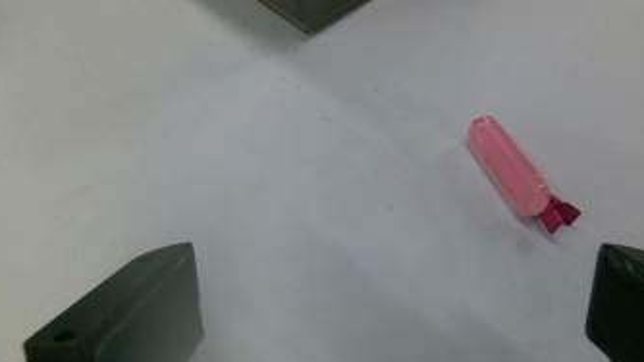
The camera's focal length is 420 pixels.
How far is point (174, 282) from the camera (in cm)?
8.1
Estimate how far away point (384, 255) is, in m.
0.15
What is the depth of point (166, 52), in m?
0.22
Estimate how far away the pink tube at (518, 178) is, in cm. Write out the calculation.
Actual size ≈ 5.1 cm
Edges: (471, 126), (560, 225)
Apparent size = √((560 - 471)² + (225 - 126)²) = 133 px
Distance = focal length × actual size / apparent size = 420 × 5.1 / 133 = 16.1 cm
